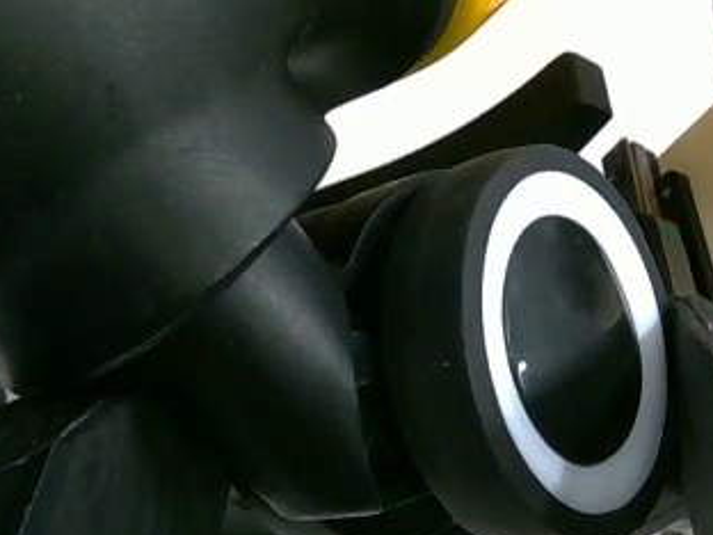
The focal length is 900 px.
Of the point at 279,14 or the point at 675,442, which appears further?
the point at 675,442

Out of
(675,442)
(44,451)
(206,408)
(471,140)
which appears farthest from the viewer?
(471,140)

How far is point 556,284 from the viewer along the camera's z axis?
0.122 metres

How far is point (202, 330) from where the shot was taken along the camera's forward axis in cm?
10.3

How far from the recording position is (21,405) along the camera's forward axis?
0.337 ft

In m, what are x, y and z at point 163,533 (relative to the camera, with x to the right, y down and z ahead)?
(-0.023, 0.032, 0.115)

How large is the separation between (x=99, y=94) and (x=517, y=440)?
0.063 meters

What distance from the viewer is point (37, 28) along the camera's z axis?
0.286 feet

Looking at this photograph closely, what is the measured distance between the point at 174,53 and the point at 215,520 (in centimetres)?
7.0

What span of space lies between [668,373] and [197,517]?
73 mm

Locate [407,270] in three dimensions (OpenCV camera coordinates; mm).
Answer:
(7, 0, 118)

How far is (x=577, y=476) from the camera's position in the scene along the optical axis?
116 mm

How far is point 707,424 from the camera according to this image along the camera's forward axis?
120 millimetres

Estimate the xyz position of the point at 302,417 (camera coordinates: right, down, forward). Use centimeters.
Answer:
(-0.6, 1.8, 10.9)

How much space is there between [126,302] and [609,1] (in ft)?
1.475

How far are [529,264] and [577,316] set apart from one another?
11mm

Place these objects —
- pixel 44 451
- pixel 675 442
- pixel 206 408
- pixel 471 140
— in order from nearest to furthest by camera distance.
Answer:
pixel 44 451 → pixel 206 408 → pixel 675 442 → pixel 471 140

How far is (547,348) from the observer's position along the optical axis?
0.119 m

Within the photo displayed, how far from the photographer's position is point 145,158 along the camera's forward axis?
96 mm

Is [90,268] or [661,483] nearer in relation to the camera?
[90,268]

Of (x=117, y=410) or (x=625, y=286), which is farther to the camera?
(x=625, y=286)

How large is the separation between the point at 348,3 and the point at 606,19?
0.416 m

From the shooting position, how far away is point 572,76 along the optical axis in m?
0.205
